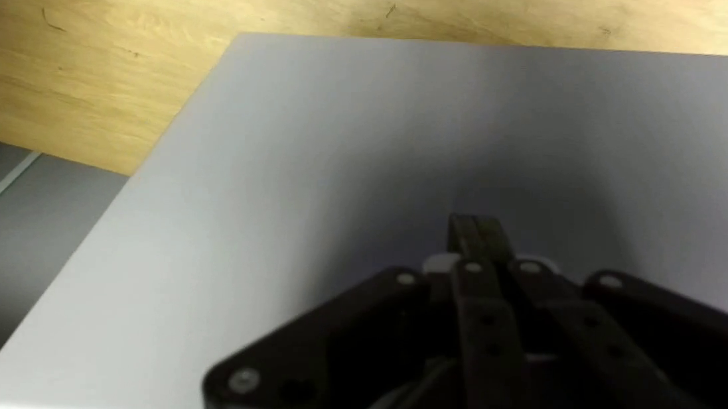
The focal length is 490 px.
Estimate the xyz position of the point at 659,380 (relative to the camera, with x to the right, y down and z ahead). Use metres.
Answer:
(0.048, 0.029, 0.078)

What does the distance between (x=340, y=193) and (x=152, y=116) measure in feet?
2.354

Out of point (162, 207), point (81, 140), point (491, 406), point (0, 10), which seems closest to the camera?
point (491, 406)

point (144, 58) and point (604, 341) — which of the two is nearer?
point (604, 341)

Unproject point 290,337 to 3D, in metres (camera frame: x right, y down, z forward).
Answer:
(-0.015, 0.027, 0.098)

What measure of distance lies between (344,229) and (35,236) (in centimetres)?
130.5

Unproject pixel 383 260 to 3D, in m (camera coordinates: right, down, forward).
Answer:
(0.007, 0.020, 0.170)

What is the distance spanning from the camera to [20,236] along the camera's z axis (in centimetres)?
120.0

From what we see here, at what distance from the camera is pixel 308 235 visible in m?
0.179

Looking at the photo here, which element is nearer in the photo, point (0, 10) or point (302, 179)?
point (302, 179)

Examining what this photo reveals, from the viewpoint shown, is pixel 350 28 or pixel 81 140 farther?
pixel 81 140

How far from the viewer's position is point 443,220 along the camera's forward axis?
0.182 metres

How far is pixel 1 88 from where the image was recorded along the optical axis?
0.800 meters

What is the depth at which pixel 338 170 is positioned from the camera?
20.3 cm

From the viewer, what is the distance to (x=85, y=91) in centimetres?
79.0

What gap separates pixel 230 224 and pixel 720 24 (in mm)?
647

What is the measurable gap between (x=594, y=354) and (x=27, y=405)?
0.148 m

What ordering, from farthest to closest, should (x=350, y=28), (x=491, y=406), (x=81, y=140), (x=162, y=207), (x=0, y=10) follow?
(x=81, y=140)
(x=0, y=10)
(x=350, y=28)
(x=162, y=207)
(x=491, y=406)

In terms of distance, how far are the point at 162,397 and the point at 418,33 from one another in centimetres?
56.3

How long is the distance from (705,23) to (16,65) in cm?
96.5

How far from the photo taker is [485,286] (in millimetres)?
118

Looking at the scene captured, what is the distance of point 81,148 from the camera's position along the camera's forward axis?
2.849 feet

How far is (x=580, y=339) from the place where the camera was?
9.1 centimetres
